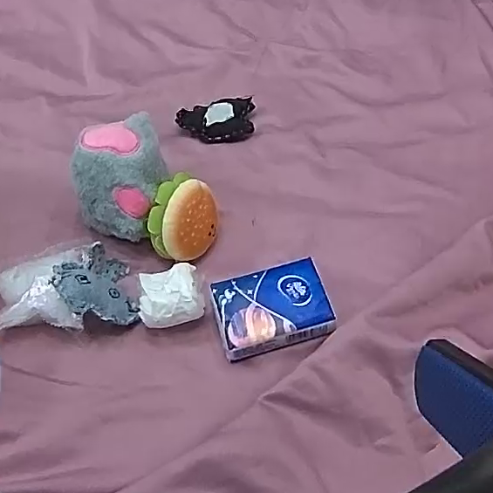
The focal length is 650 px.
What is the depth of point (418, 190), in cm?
49.3
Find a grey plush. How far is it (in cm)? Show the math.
Position in the image: (113, 176)
Endpoints: (106, 124), (138, 242)
Apparent size = √((138 - 106)² + (242 - 124)²) = 122 px
True size ≈ 9.0 cm
Depth = focal length × true size / apparent size = 650 × 9.0 / 122 = 48.0 cm
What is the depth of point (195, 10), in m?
0.69
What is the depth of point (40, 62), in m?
0.65
